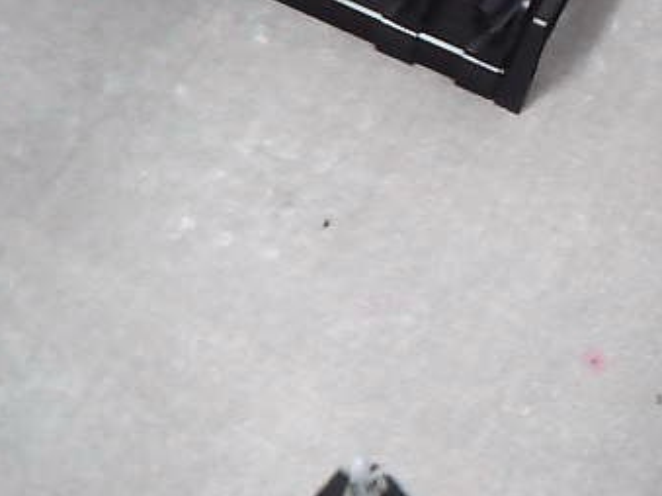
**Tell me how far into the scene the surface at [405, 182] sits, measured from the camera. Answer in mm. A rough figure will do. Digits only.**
490

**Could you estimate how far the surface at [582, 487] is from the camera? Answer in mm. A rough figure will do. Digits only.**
423

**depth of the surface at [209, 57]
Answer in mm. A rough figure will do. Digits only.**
522

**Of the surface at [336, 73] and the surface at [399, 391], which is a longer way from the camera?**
surface at [336, 73]

